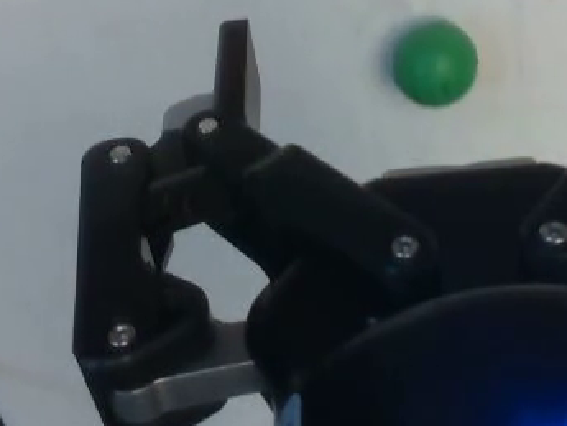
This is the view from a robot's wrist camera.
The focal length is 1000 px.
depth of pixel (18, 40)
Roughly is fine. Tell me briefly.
About 55 centimeters from the camera.

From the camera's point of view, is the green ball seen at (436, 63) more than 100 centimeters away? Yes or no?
No

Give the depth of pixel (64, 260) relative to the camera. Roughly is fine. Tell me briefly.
65 centimeters, roughly.

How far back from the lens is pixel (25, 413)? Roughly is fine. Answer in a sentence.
It's about 74 centimeters away.

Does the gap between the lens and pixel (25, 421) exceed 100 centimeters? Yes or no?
No

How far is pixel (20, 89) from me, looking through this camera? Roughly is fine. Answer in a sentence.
I'd estimate 57 centimeters.

